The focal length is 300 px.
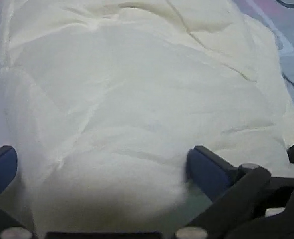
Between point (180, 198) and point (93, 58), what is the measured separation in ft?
0.281

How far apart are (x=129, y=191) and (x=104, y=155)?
0.021 metres

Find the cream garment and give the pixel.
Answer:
[131,56]

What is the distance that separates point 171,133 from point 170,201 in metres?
0.035

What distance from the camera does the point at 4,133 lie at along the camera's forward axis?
7.97 inches

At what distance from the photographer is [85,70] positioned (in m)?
0.153

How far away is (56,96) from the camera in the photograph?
0.148 metres

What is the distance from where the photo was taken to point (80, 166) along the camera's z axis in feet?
0.432

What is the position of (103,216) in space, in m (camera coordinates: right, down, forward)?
(-0.019, 0.045, 0.131)

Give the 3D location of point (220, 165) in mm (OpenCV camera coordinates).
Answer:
(30, 19, 119)

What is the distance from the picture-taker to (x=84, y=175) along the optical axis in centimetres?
13.1

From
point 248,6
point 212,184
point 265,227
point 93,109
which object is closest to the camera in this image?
point 265,227

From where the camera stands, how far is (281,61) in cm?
45.5

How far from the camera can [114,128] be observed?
0.467 feet

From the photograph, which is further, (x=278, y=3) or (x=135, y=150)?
(x=278, y=3)

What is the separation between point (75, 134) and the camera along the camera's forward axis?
139 millimetres

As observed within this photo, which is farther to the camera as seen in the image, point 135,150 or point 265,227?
point 135,150
